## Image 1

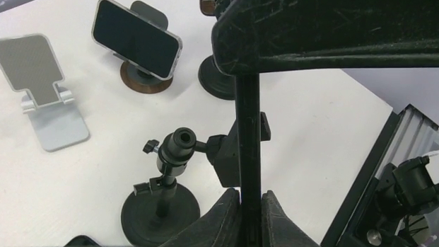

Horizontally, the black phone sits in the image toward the left.
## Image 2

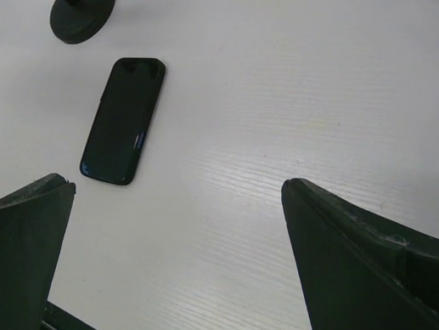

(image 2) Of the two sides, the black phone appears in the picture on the left.
